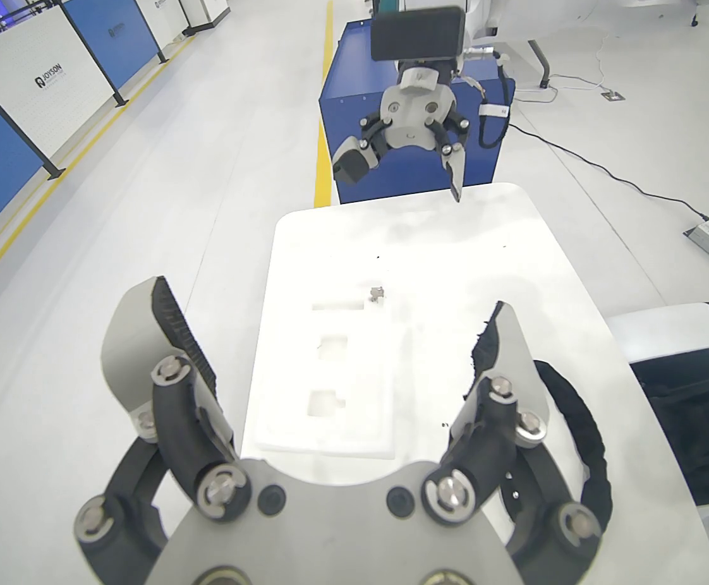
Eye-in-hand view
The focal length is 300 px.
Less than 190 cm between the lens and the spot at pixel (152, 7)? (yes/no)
no
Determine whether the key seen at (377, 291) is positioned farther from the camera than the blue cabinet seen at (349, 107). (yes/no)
no
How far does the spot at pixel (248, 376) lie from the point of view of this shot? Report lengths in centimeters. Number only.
117.1
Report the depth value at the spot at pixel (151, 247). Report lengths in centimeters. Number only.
170.4
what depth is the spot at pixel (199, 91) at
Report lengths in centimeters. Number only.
305.0
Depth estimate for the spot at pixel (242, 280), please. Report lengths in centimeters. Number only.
145.9
